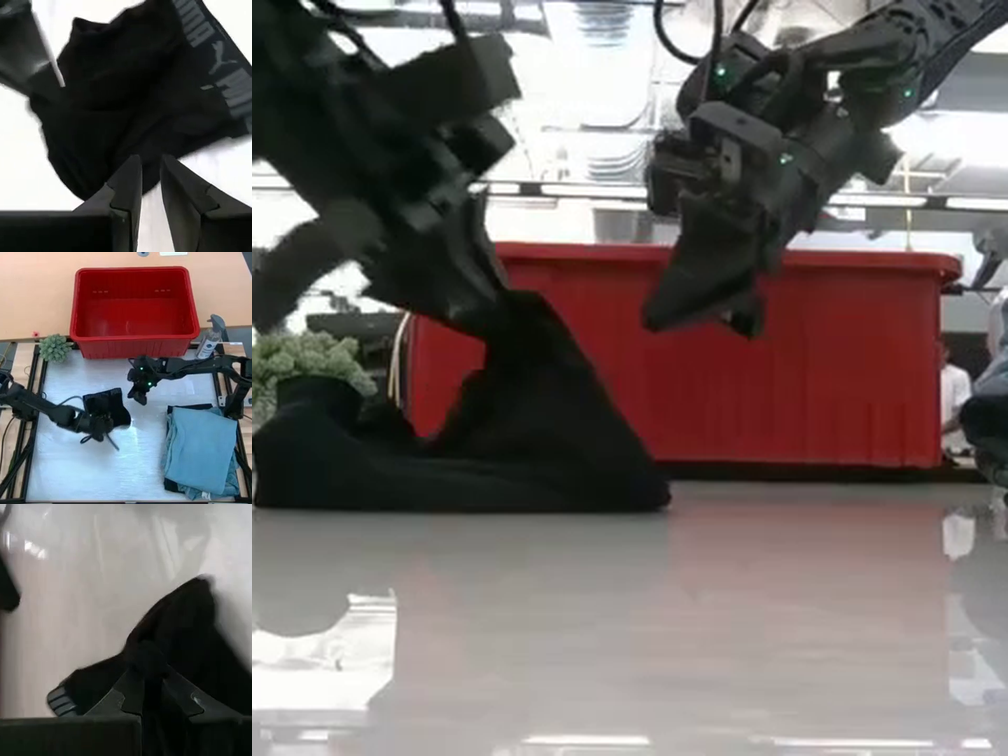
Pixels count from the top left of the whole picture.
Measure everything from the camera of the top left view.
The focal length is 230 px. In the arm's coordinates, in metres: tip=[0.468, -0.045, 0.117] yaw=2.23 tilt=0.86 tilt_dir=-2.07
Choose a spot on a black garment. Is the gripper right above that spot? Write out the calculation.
Black garment: at (141, 120)
Going straight down, the gripper lands at: (192, 193)
Error right in the image ≈ -0.041 m
Error up in the image ≈ 0.073 m
Image right, in the arm's axes = (cos(yaw), sin(yaw)) = (cos(2.23), sin(2.23)) = (-0.612, 0.790)
Image up, in the arm's axes = (-sin(yaw), cos(yaw)) = (-0.790, -0.612)
Move = error right × image right + error up × image up = -0.041 × (-0.612, 0.790) + 0.073 × (-0.790, -0.612) = (-0.033, -0.077) m
New position = tip + move = (0.468, -0.045) + (-0.033, -0.077) = (0.435, -0.122) m
Distance to move = √((-0.033)² + (-0.077)²) = 0.084 m
Lined up (within 0.02 m)? 0.084 ≥ 0.02, so no
